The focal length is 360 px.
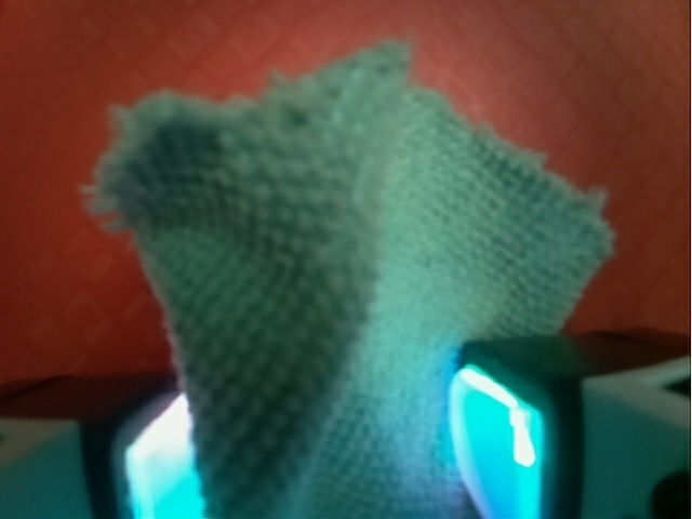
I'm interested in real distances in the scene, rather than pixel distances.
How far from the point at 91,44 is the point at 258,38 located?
3.2 centimetres

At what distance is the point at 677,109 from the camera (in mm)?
66

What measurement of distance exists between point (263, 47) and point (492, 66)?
43 millimetres

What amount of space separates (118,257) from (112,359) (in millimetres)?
18

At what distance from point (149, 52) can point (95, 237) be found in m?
0.04

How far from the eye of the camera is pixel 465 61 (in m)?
0.07

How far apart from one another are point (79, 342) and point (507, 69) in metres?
0.10

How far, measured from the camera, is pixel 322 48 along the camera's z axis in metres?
0.06

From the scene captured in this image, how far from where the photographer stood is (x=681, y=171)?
0.216 feet

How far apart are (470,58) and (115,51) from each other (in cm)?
6.6

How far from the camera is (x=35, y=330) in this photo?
0.06 meters

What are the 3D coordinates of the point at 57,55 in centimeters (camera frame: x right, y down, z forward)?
(-5.1, -4.0, 6.1)

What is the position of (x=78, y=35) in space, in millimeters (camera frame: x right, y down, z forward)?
(-47, -43, 61)

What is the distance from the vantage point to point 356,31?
6.3 centimetres

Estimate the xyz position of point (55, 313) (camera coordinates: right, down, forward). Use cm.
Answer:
(-5.0, 0.9, 6.2)

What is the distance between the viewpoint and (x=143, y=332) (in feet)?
0.20

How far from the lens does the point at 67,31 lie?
61 mm

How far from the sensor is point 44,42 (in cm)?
6.1
